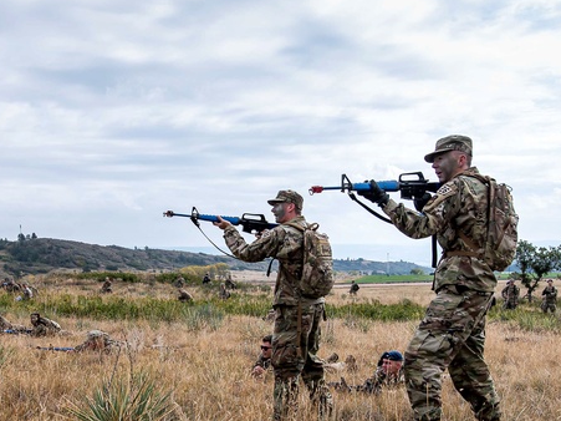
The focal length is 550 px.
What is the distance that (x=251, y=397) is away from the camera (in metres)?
5.08

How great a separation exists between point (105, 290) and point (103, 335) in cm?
1800

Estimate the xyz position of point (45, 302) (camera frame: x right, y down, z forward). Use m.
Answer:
(-6.90, 2.71, 15.38)

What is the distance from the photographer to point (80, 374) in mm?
5739

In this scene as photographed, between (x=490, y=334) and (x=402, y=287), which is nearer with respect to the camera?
(x=490, y=334)

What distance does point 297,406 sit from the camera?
175 inches

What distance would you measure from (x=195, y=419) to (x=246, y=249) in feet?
5.41

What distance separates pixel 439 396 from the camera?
3.87m

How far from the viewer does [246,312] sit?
1644 centimetres

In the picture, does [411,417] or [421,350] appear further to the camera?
[411,417]

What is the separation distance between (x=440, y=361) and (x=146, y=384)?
2259 millimetres

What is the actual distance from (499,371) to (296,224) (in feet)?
14.7

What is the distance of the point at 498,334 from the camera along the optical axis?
13968 mm

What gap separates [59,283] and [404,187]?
29850 millimetres

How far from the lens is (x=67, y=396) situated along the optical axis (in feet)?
15.2

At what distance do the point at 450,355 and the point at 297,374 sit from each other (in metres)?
1.40

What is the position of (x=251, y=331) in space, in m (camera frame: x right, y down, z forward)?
(-0.63, 2.60, 11.39)

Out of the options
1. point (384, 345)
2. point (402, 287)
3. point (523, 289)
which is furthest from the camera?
point (402, 287)

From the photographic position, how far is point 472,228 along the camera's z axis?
4.15 metres

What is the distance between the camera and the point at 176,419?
13.6 feet

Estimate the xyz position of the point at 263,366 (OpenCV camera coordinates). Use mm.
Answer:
(-236, 2013, 6846)

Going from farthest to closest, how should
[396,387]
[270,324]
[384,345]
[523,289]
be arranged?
[523,289]
[270,324]
[384,345]
[396,387]

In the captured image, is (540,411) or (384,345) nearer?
(540,411)
